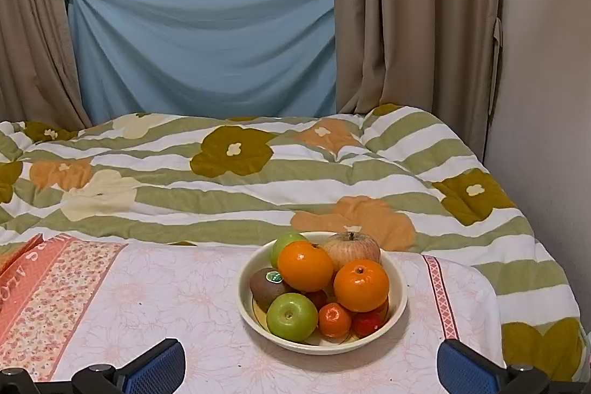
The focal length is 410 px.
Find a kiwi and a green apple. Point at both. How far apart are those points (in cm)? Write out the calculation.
Kiwi: pixel (267, 284), depth ~ 45.2 cm
Green apple: pixel (291, 319), depth ~ 40.2 cm
Difference across the image ~ 4.2 cm
Depth difference = 45.2 - 40.2 = 5.0 cm
Straight-line distance = sqrt(difference across the image**2 + depth difference**2) = sqrt(4.2**2 + 5.0**2) = 6.5 cm
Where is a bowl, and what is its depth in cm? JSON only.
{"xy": [315, 345], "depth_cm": 42.9}
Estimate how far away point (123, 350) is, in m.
0.42
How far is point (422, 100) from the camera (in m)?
1.39
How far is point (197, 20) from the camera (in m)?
1.42
